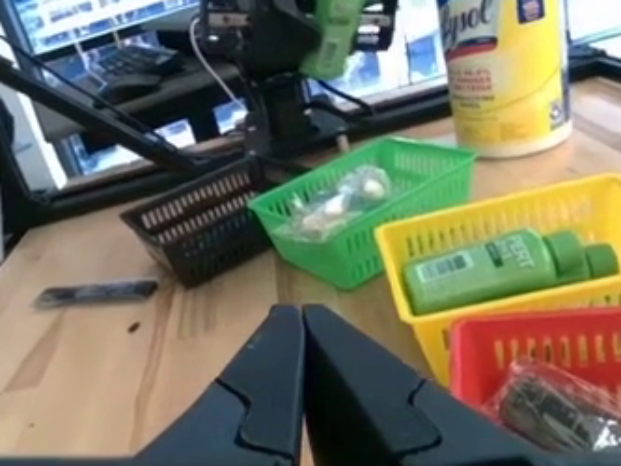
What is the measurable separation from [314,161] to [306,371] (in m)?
0.634

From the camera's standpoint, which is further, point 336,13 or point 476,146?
point 476,146

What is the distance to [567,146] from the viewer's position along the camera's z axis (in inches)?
23.21

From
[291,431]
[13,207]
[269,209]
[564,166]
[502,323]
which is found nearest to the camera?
[291,431]

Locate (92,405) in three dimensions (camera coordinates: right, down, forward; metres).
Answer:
(-0.147, 0.116, 0.398)

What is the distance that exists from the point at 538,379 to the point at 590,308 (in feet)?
0.129

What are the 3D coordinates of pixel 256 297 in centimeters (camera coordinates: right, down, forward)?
(-4.3, 5.0, 47.5)

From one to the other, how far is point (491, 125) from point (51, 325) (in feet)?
1.441

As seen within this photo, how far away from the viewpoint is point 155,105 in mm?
1023

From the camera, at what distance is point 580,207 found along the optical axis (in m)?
0.394

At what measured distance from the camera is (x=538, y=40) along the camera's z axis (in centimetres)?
54.6

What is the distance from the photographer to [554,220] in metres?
0.395

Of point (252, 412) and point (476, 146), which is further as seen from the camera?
point (476, 146)

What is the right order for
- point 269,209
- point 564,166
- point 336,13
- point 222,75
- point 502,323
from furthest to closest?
point 222,75 → point 564,166 → point 269,209 → point 336,13 → point 502,323

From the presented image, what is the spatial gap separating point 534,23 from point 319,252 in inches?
11.31

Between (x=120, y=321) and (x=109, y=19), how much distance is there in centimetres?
313.7

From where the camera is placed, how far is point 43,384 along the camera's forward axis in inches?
17.08

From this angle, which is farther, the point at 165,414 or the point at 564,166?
the point at 564,166

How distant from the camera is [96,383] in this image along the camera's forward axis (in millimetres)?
422

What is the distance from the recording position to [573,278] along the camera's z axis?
354 mm

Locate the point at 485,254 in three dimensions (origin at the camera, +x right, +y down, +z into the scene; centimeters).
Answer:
(9.9, 1.2, 35.8)

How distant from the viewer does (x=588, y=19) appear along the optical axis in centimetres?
346.9

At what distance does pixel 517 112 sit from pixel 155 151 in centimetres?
41.2
